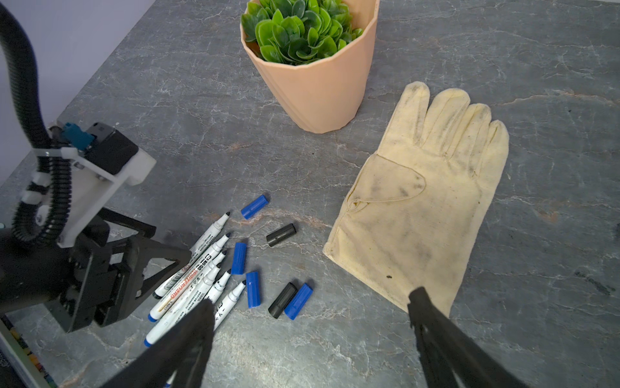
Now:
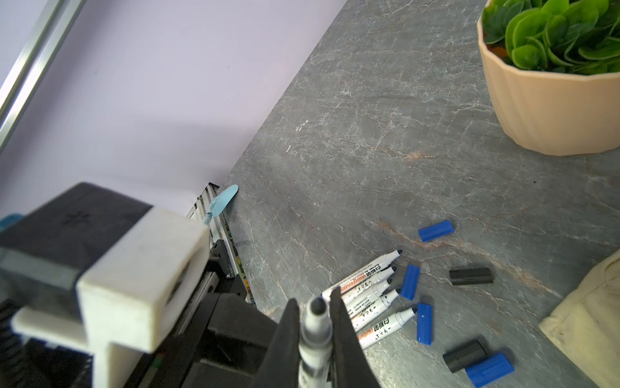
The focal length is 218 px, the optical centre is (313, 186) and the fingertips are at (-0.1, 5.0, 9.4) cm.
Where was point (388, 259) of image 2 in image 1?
[218, 245]
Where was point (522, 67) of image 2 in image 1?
[269, 60]
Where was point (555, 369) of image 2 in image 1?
[334, 277]
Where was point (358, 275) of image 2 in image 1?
[189, 273]
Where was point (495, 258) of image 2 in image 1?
[297, 215]
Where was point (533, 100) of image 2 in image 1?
[282, 86]
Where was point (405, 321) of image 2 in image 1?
[238, 296]
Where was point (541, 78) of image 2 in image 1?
[275, 67]
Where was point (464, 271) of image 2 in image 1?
[276, 232]
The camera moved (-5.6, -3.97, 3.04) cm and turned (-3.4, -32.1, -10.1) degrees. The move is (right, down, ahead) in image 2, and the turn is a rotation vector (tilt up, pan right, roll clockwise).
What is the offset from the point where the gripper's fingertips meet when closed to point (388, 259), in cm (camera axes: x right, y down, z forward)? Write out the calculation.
Same point in image 1: (218, 245)
Lens distortion: small
Corrected for the turn = (218, 245) rotated by (3.4, 32.1, 10.1) degrees = (339, 221)
Parallax in x = 339 - 388 = -49 px
Pixels from centre = 339 - 313 = 26 px
Depth = (focal length * move right - pixels from centre * move ahead) / parallax = (218 * (-5.6) - 26 * 3.04) / (-49) = (-1220.8 - 79.04) / (-49) = -1299.84 / (-49) = 26.5 cm
Right of the camera ≈ 9.1 cm
Down from the camera ≈ 8.2 cm
From the fingertips = (right, down, depth) - fingertips = (9.1, 8.2, 26.5) - (-0.1, 5.0, 9.4) = (9.2, 3.2, 17.1) cm
If I closed now, would that point be between the fingertips? no
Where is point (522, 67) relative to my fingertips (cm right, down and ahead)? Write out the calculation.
Same point in image 1: (269, 60)
Lens distortion: small
Corrected for the turn = (269, 60) rotated by (3.4, 32.1, 10.1) degrees = (424, 36)
Parallax in x = 424 - 522 = -98 px
Pixels from centre = 424 - 313 = 111 px
Depth = (focal length * move right - pixels from centre * move ahead) / parallax = (218 * (-5.6) - 111 * 3.04) / (-98) = (-1220.8 - 337.44) / (-98) = -1558.24 / (-98) = 15.9 cm
Right of the camera ≈ 15.3 cm
Down from the camera ≈ -8.2 cm
From the fingertips = (right, down, depth) - fingertips = (15.3, -8.2, 15.9) - (-0.1, 5.0, 9.4) = (15.4, -13.2, 6.5) cm
If I closed now, would that point be between the fingertips? no
